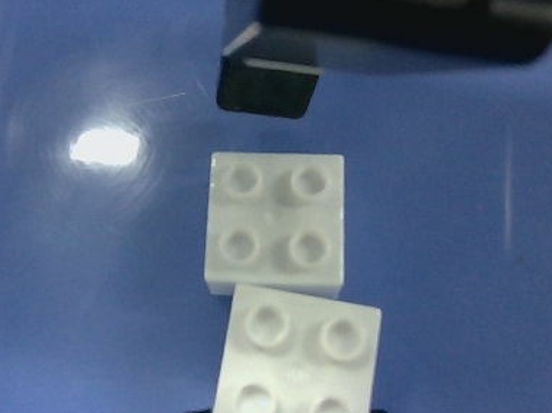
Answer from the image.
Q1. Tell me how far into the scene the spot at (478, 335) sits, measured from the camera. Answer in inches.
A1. 6.7 inches

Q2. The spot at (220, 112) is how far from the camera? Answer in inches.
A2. 7.4 inches

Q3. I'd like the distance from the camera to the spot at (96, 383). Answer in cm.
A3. 16.8 centimeters

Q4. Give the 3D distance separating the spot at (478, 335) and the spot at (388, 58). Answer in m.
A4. 0.119 meters

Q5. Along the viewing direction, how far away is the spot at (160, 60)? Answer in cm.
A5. 19.3 centimeters

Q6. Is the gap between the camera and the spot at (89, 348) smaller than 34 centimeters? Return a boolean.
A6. true

